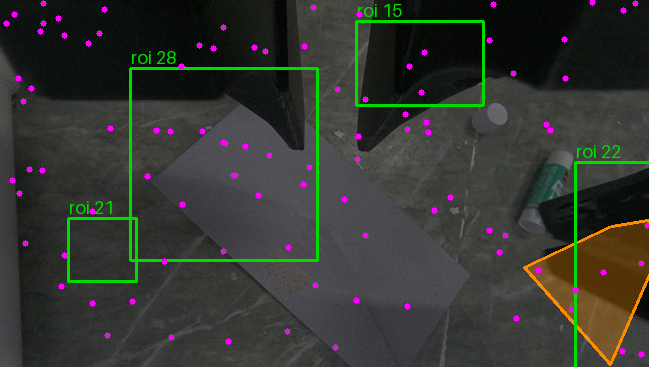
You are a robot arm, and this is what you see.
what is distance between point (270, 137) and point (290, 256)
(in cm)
8.9 centimeters
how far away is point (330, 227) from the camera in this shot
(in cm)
24.4 centimeters
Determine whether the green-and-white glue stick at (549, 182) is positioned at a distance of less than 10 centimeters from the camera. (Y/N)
N
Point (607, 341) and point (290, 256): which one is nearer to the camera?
Point (290, 256)
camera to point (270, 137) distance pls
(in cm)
24.9 centimeters
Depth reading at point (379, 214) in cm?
25.4 centimeters
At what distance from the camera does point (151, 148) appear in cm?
23.3 centimeters
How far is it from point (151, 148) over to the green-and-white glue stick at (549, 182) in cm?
31.2 centimeters
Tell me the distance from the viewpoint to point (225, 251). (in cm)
22.8 centimeters
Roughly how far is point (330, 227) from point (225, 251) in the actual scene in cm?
7.6 centimeters
